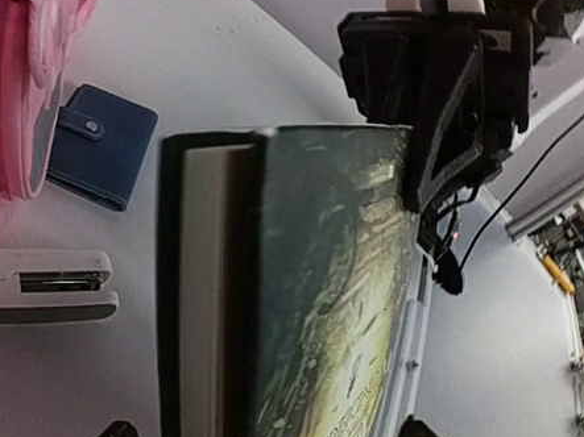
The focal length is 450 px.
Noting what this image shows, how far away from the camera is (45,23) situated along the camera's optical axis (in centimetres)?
14.5

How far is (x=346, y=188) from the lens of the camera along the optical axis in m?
0.110

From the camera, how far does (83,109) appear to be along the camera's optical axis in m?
0.328

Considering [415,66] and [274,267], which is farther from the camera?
[415,66]

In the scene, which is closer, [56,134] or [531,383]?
[56,134]

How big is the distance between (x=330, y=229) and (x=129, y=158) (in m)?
0.267

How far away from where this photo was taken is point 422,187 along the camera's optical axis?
16.4 centimetres

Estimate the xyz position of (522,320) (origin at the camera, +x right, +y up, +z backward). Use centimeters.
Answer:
(37.1, -16.4, -64.5)

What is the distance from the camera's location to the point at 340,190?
0.352 ft

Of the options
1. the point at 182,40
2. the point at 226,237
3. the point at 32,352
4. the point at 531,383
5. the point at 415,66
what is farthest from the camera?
the point at 531,383

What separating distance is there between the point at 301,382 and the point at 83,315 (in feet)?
0.624

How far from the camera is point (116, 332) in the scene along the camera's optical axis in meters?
0.267

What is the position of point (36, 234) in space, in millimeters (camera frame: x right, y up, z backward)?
(-169, -11, -264)

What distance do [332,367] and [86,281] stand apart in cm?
18.1

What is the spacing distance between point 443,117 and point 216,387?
0.426 feet

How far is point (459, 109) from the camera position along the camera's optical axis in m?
0.183

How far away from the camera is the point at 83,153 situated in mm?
308

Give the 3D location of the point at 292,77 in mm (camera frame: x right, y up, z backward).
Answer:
(1, 194, -596)

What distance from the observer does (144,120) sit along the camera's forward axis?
1.185ft

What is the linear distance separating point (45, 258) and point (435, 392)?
1.242 feet

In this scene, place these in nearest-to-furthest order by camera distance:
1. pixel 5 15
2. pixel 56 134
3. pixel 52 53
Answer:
pixel 5 15
pixel 52 53
pixel 56 134

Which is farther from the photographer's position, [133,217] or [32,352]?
[133,217]

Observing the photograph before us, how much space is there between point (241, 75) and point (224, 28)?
95 millimetres
